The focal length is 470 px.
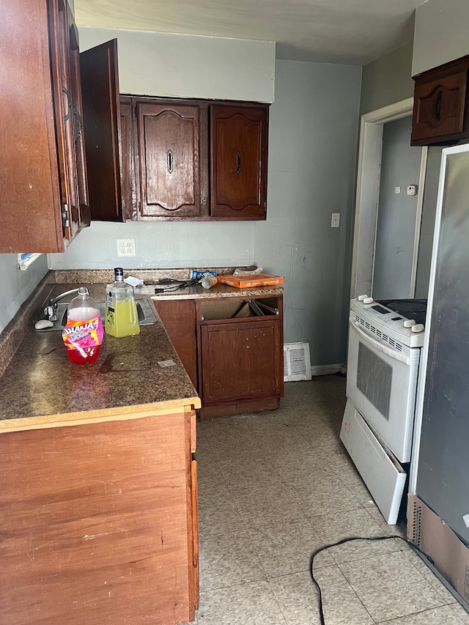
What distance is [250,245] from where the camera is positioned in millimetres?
3572

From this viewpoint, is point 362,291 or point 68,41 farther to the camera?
point 362,291

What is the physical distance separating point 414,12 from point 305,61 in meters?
1.04

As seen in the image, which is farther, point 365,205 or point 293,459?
point 365,205

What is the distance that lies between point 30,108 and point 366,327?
1743 millimetres

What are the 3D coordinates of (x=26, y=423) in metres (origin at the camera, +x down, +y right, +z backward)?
(0.29, -0.55, -1.25)

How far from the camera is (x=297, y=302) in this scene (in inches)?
148

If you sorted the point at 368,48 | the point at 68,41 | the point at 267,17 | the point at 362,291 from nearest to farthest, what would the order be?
the point at 68,41 → the point at 267,17 → the point at 368,48 → the point at 362,291

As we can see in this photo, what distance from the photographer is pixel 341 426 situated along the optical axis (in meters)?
2.79

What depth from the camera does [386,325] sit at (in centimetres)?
209

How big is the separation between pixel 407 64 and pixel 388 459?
2422mm

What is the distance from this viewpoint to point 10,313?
6.08ft

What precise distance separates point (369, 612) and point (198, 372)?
5.51ft

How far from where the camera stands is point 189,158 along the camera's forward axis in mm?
3057

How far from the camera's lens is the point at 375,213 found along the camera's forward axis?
11.9ft

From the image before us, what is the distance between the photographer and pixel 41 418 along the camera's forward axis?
126cm

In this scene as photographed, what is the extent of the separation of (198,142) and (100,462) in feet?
7.52

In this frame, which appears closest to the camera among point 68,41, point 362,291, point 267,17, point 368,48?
point 68,41

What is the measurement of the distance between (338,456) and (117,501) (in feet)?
5.38

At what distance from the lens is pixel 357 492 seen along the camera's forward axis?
93.3 inches

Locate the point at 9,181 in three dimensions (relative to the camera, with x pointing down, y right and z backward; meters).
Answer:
(-0.33, -0.56, -1.18)

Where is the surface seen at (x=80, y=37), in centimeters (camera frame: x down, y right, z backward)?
(-160, -90, -275)

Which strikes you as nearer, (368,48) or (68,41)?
(68,41)
